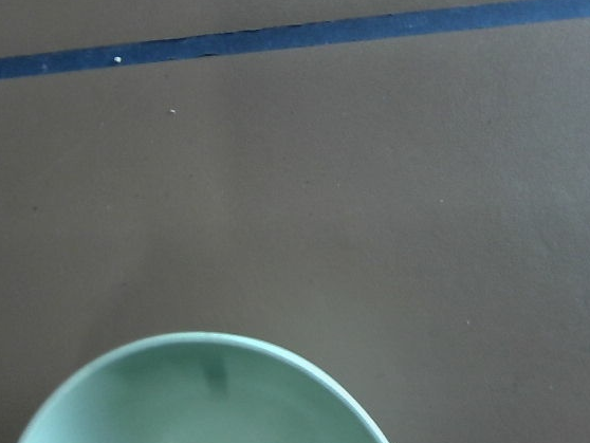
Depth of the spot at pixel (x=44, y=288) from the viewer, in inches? The depth is 8.6 in.
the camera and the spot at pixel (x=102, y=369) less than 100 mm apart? no
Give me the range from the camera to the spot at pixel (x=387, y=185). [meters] It's 0.203 m away.
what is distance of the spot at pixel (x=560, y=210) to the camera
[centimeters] About 19.5 cm from the camera.
